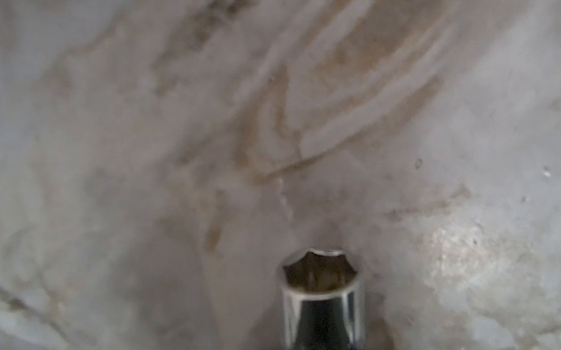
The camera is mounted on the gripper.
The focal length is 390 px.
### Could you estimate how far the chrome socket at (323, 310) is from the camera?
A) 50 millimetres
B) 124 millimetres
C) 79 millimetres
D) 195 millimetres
C

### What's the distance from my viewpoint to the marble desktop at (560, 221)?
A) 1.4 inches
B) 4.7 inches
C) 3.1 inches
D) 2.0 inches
C

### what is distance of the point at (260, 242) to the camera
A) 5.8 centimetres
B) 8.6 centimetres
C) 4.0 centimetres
B

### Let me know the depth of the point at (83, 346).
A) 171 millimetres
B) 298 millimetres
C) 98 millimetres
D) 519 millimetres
C

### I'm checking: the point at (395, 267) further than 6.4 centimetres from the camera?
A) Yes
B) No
A

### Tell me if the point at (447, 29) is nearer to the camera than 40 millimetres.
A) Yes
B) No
B

